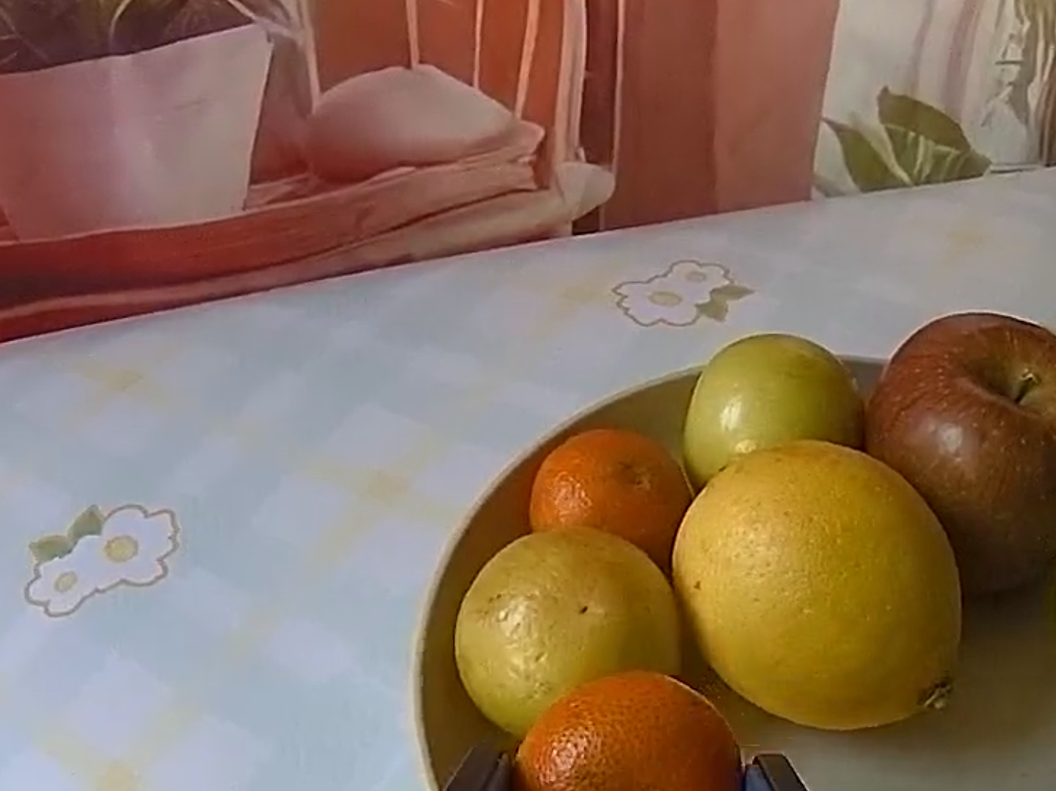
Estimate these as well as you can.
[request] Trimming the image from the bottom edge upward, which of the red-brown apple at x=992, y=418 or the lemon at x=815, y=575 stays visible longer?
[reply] The red-brown apple.
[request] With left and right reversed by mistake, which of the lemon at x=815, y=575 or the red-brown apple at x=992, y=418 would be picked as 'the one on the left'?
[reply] The red-brown apple.
